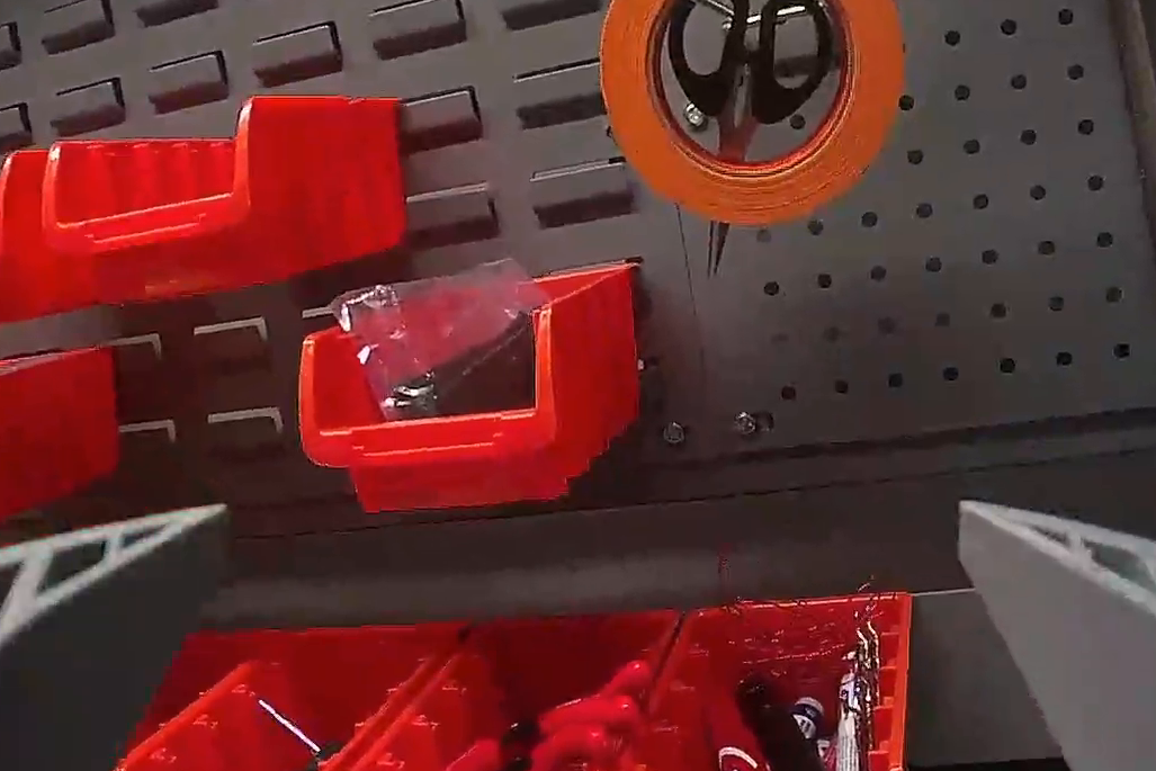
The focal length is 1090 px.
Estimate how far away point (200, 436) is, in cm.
61.8
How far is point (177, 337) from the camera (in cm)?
61.9
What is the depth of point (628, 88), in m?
0.411
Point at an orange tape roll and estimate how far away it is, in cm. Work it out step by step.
Location: (788, 186)
Edges: (600, 65), (902, 65)
Span in the image = 902 - 600 = 302 px
Real span ≈ 11.1 cm
Depth = focal length * real span / span in the image = 1090 * 11.1 / 302 = 40.1 cm
